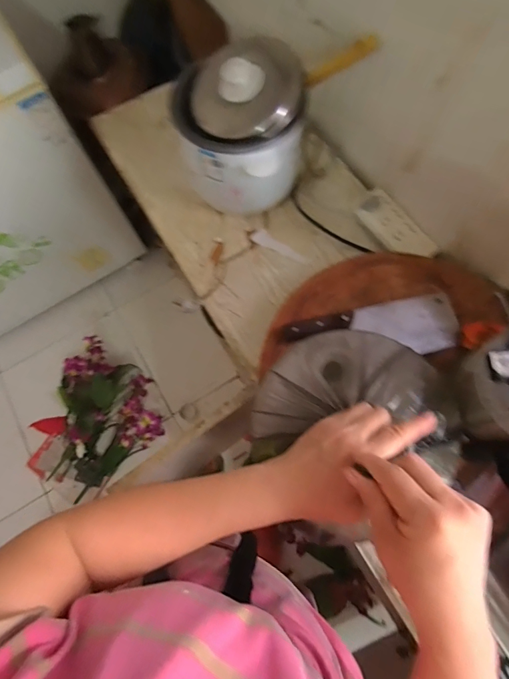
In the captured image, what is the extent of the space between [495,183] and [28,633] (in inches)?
28.81

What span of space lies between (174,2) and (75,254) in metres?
0.812

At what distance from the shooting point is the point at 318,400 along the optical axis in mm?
449

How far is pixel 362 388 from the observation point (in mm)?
422

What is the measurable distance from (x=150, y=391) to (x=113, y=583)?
3.533 feet

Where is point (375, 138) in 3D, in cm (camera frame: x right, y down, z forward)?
(24.0, -40.0, 75.0)

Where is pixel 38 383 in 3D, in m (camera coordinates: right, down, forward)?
(-0.833, 0.171, 1.454)

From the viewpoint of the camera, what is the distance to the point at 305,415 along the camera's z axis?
447mm

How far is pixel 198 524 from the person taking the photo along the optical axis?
0.340 metres

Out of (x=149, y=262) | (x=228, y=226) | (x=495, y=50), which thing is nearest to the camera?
(x=495, y=50)

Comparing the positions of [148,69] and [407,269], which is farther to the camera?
[148,69]

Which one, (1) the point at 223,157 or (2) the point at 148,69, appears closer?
(1) the point at 223,157

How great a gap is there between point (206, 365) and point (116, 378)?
1.065ft

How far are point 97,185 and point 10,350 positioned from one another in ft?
2.331

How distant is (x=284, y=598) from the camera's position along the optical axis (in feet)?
1.366

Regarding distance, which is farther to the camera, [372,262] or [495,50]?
[372,262]

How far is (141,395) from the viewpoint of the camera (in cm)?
136.2

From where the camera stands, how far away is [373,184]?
812 mm

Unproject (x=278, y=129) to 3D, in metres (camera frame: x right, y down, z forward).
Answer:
(0.041, -0.353, 0.634)

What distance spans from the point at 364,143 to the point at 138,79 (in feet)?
2.749

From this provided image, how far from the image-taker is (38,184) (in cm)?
102.1

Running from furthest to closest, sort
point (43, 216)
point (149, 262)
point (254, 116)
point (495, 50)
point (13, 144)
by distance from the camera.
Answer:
point (149, 262), point (43, 216), point (13, 144), point (254, 116), point (495, 50)

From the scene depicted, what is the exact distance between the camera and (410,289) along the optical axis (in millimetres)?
652
